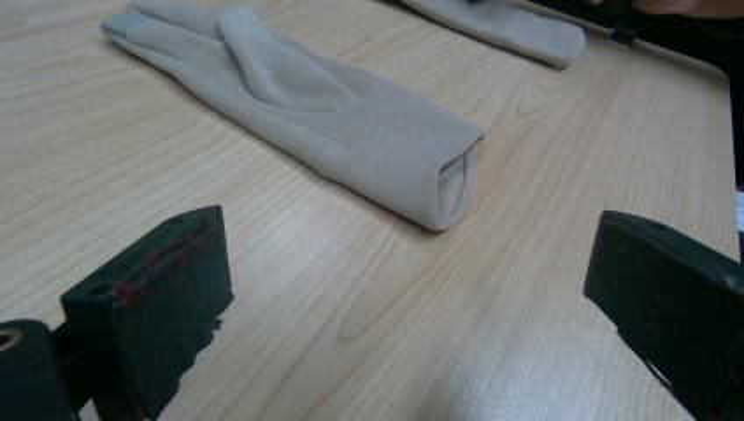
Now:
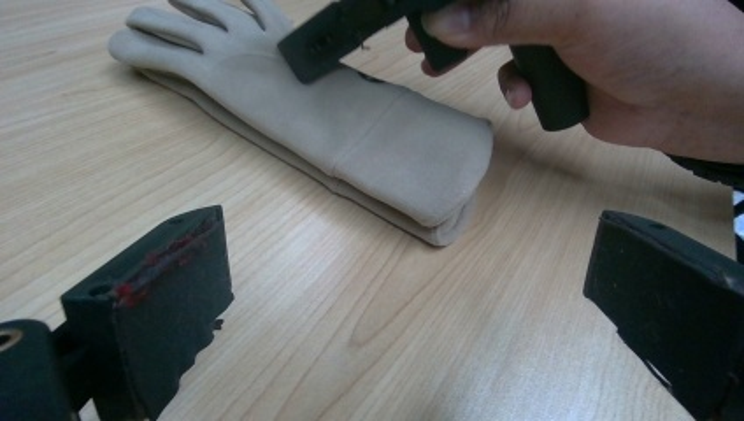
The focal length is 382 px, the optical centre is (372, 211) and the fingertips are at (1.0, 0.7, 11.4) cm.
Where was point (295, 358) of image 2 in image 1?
[278, 355]
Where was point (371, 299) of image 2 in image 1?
[360, 291]
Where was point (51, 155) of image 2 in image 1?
[16, 133]
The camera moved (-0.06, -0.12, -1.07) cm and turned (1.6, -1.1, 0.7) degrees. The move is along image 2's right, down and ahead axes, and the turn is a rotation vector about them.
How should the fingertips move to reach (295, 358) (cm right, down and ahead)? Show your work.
Same point in image 1: (278, 355)
Lens distortion: small
Without the rotation = (278, 355) rotated by (-1.6, 1.1, -0.7) degrees = (287, 368)
Parallax in y = 368 − 358 = 10 px
Pixels from centre = 368 − 211 = 157 px
Depth = (focal length × move down − pixels from centre × move ahead) / parallax = (382 × (-0.12) − 157 × (-1.07)) / 10 = (-45.84 − (-167.99)) / 10 = 122.15 / 10 = 12.2 cm
Right of the camera = (x − centre x) × depth / focal length = (295 − 372) × 12.2 / 382 = -2.5 cm
Down from the camera = (y − centre y) × depth / focal length = (358 − 211) × 12.2 / 382 = 4.7 cm
From the fingertips = (right, down, depth) − fingertips = (-2.5, 4.7, 12.2) − (1.0, 0.7, 11.4) = (-3.5, 4.0, 0.8) cm
Between the fingers? no
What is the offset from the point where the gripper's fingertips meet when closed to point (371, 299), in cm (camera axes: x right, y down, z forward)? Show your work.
Same point in image 1: (360, 291)
Lens distortion: small
Without the rotation = (360, 291) rotated by (-1.6, 1.1, -0.7) degrees = (368, 302)
Parallax in x = 368 − 371 = -3 px, too small to triangulate
Estimated depth ≈ 15.0 cm
Right of the camera = (x − centre x) × depth / focal length = (371 − 372) × 15.0 / 382 = 0.0 cm
Down from the camera = (y − centre y) × depth / focal length = (299 − 211) × 15.0 / 382 = 3.5 cm
From the fingertips = (right, down, depth) − fingertips = (0.0, 3.5, 15.0) − (1.0, 0.7, 11.4) = (-1.0, 2.8, 3.6) cm
Between the fingers? no
